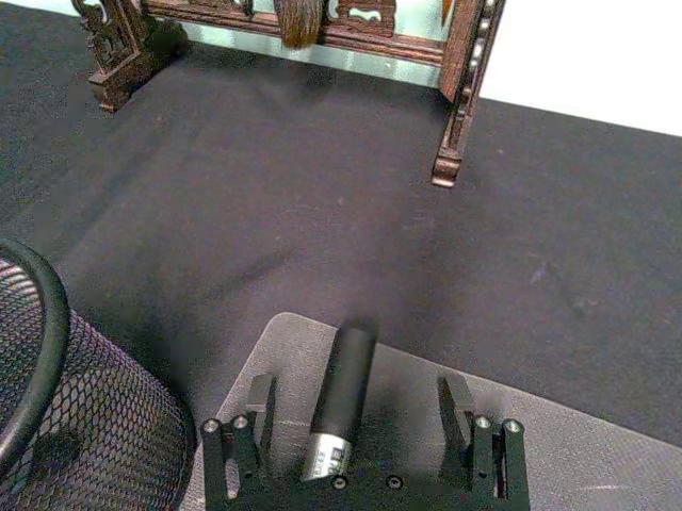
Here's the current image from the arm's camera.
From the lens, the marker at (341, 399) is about 16.3 centimeters away.
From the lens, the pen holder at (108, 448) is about 11.8 centimeters away.
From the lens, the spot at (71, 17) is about 39.8 centimeters away.
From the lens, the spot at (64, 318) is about 9.8 centimeters away.
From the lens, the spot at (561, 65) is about 27.3 centimeters away.
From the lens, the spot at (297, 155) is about 27.6 centimeters away.
